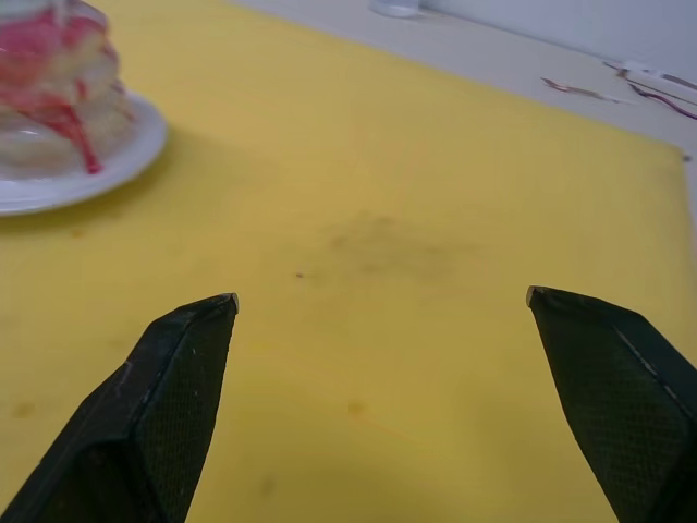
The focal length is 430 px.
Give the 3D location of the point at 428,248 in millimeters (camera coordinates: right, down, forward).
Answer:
(39, -5, 208)

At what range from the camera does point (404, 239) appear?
0.211 m

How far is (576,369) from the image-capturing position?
8.3 centimetres

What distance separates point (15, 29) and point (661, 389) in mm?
227

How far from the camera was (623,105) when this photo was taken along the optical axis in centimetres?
44.2

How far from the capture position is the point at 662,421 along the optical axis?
0.199ft

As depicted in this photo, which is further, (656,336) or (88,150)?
(88,150)

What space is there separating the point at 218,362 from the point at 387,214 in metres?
0.147

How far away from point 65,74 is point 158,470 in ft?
0.595

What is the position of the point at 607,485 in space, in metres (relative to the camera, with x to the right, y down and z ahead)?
(0.046, 0.040, 0.073)

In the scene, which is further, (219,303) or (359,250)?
(359,250)

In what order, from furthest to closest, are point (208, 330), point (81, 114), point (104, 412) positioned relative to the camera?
point (81, 114) → point (208, 330) → point (104, 412)

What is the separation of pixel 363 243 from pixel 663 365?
0.490 ft

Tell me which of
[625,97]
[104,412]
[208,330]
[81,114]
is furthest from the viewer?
[625,97]

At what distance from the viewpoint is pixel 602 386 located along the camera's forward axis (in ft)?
0.245

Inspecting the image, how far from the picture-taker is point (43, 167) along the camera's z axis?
0.187m

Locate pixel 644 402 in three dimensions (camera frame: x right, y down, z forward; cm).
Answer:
(4.6, 2.2, 6.5)

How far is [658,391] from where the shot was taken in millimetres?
62

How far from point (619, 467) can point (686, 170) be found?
33.6cm

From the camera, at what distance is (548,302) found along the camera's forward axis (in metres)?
0.094

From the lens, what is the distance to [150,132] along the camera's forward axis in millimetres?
213

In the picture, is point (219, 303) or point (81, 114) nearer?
point (219, 303)
